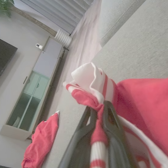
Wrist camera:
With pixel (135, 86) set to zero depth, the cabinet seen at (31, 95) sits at 2.22 m.
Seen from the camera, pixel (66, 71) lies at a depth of 2.64 m.
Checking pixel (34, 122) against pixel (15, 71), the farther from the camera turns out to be pixel (15, 71).
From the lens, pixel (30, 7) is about 3.94 m away.
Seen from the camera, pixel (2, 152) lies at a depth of 2.11 m.
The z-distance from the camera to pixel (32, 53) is 3.25 m.
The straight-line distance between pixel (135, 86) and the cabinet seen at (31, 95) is 2.38 m.
